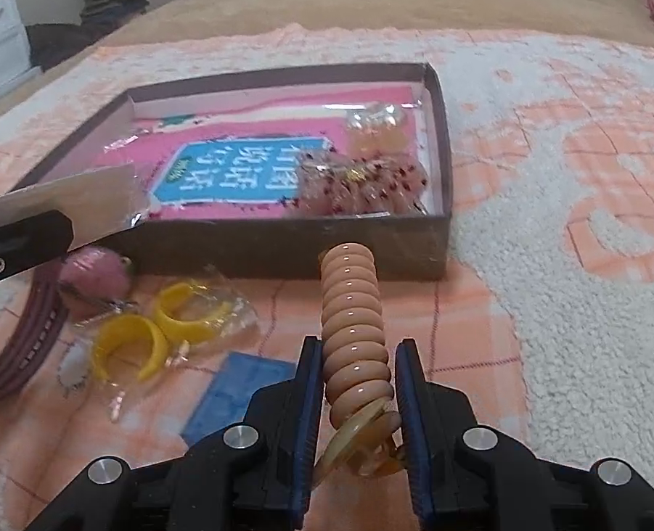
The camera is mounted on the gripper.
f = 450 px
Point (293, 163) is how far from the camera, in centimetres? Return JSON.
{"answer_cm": 30.9}
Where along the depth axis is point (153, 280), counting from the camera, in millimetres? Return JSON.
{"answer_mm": 236}
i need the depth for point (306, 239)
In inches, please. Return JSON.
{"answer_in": 8.1}
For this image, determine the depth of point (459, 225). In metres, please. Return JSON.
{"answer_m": 0.239}
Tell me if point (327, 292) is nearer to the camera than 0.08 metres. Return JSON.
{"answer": false}
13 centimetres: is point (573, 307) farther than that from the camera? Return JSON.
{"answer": true}
